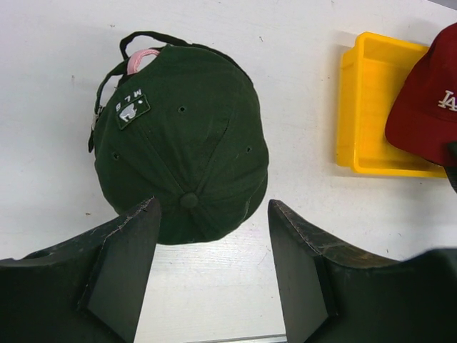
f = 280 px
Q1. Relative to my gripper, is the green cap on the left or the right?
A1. left

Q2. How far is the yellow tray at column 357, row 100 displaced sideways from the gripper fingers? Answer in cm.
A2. right: 23.8

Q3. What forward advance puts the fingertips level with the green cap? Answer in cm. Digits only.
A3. 7.9

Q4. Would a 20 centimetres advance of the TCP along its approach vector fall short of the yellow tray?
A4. yep

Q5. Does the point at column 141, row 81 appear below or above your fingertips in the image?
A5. above

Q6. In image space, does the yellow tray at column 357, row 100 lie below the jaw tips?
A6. nope

